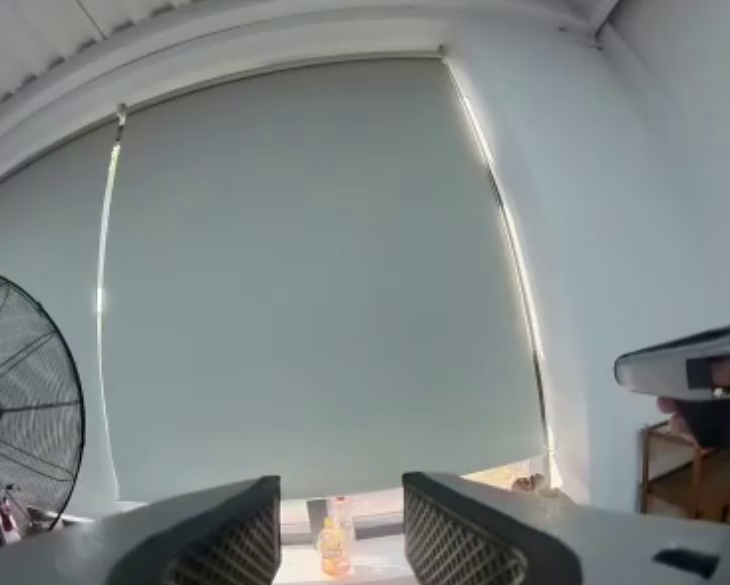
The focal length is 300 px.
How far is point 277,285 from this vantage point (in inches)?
41.96

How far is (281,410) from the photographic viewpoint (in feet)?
3.148

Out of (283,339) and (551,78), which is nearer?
(283,339)

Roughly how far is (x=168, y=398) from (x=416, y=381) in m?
0.923

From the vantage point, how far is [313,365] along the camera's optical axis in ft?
3.294

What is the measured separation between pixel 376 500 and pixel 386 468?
0.234m

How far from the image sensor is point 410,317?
1.065 metres

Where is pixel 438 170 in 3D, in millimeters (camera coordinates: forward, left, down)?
(1223, -308, -512)

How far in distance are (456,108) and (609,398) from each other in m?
1.367

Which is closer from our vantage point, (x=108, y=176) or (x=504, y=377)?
(x=504, y=377)

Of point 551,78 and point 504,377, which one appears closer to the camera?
point 504,377

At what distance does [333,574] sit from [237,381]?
734 millimetres

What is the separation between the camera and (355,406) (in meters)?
0.978

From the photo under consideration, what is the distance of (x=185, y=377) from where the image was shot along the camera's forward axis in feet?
3.170

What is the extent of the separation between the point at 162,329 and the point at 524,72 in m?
1.914

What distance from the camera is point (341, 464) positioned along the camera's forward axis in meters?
0.927

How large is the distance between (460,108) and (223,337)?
4.768 ft

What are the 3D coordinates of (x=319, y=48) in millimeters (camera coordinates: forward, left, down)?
(1298, 202, -1223)

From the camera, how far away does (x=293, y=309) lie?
41.24 inches

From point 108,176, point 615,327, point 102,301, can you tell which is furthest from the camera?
point 108,176

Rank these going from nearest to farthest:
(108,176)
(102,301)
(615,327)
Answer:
(615,327) < (102,301) < (108,176)

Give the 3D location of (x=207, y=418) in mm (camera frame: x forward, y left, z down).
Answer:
(935, 563, 448)

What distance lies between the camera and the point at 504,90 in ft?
3.715
